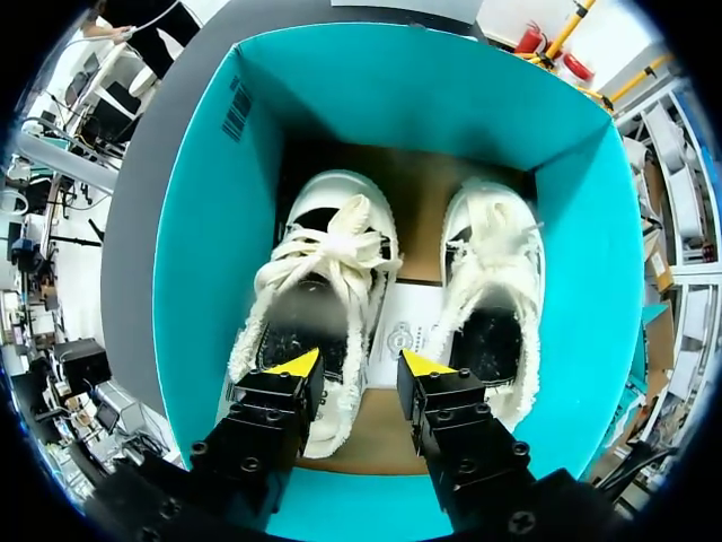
Quick one: the spot at pixel (377, 128) or the shoebox located at (204, 226), which is farther out from the camera?
=> the spot at pixel (377, 128)
Is the camera more than 10 inches away from the spot at pixel (221, 195)?
=> no
farther from camera: the spot at pixel (299, 418) than the spot at pixel (324, 99)?
=> no
Report the depth value at the spot at pixel (308, 408). Answer in inches. No need to be exact.
=> 3 inches
